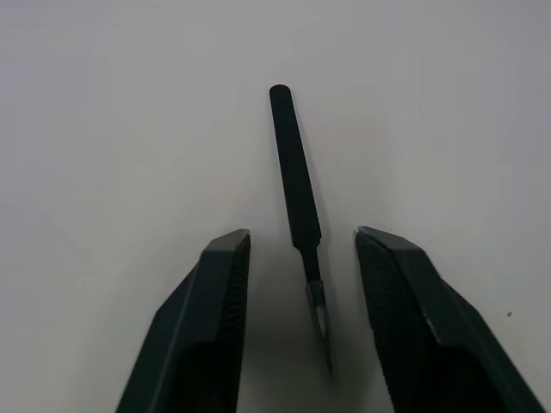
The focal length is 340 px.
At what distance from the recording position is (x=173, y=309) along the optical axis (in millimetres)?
64

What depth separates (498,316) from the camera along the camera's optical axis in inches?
3.53

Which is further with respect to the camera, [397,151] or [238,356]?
[397,151]

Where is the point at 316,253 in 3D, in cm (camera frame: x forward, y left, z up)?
(9.6, -1.2, -1.3)

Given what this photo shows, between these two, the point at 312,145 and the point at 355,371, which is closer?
the point at 355,371

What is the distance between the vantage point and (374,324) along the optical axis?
3.11 inches

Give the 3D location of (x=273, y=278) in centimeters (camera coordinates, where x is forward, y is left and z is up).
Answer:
(9.8, 0.0, -2.1)

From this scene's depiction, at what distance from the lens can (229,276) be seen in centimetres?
6.7

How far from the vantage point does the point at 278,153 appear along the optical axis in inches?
4.40

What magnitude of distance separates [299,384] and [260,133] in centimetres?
8.1

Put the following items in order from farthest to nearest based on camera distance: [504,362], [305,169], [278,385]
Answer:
[305,169] > [278,385] > [504,362]

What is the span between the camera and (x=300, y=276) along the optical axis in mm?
97

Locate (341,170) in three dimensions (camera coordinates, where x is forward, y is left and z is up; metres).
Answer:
(0.114, -0.022, 0.012)

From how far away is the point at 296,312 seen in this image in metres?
0.092

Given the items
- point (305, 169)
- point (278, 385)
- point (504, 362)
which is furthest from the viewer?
point (305, 169)

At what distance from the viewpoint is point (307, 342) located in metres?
0.088

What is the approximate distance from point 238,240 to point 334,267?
3.4 cm

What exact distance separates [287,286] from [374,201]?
0.039 meters

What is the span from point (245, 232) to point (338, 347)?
3.8cm

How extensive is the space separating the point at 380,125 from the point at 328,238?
48mm

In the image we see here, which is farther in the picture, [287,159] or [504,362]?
[287,159]

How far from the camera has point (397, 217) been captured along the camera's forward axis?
0.343 feet
